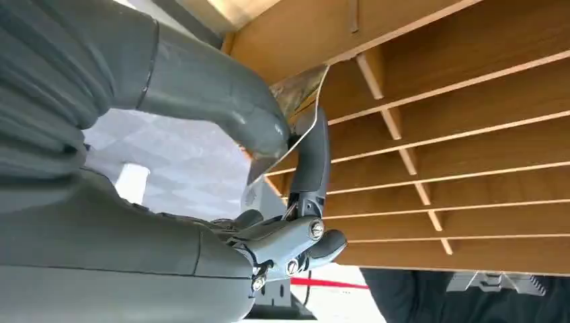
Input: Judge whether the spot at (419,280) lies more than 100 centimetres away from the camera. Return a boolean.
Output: False
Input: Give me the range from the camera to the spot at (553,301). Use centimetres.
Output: 70.1 centimetres.
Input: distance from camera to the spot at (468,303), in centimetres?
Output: 72.7 centimetres.
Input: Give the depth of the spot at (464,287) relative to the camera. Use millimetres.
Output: 734 millimetres.
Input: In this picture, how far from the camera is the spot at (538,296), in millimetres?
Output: 707 millimetres.
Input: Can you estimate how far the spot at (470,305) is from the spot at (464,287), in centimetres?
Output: 4.4 centimetres.
